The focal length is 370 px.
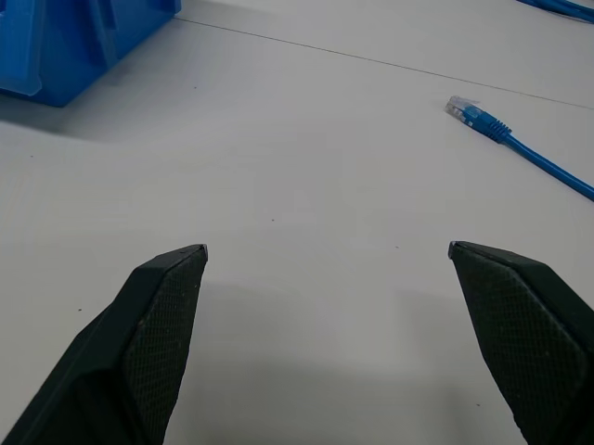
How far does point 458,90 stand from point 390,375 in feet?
0.70

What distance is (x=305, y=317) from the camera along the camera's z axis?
4.66 inches

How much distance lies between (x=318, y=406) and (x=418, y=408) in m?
0.03

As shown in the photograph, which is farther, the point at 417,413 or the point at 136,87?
the point at 136,87

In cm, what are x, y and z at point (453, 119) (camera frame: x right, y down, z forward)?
(9.9, -6.3, 22.4)

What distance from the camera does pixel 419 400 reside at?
10.2 cm

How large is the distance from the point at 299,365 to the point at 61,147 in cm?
13.3

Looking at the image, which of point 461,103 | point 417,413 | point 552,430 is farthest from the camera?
point 461,103

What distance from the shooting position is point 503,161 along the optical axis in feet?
0.66

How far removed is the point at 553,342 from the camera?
6.2cm

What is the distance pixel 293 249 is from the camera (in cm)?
13.7

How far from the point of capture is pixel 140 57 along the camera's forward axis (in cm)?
21.1

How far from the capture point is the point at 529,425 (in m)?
0.07

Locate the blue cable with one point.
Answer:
(520, 148)

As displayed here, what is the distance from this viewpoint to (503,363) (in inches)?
3.02

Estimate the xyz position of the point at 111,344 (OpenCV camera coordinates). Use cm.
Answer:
(-2.9, 2.0, 5.8)

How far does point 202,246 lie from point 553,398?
0.08m

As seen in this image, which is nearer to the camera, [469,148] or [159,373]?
[159,373]
